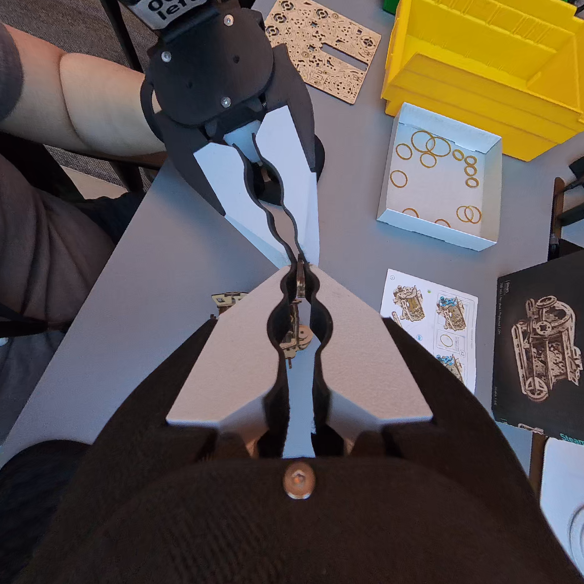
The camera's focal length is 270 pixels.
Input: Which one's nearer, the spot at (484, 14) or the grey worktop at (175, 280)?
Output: The grey worktop at (175, 280).
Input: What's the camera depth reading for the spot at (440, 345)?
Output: 358 mm.
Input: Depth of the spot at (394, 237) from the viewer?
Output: 389 mm.
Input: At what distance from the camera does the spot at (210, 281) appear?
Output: 343 mm.
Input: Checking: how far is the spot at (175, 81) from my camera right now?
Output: 161 mm.
